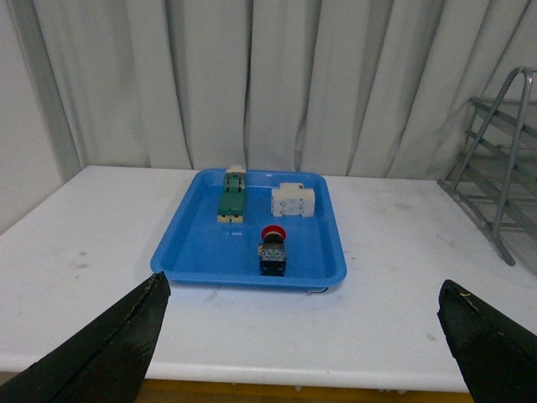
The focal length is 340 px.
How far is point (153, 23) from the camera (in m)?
0.57
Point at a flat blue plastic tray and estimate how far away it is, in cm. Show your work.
Pixel: (210, 252)
Edges: (171, 223), (338, 234)
Span in the image = √((338 − 171)² + (234 − 223)²) = 167 px
Physical span ≈ 25.7 cm
Depth = focal length × physical span ÷ span in the image = 340 × 25.7 ÷ 167 = 52.3 cm
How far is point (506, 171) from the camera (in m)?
0.51
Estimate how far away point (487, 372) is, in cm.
8.0
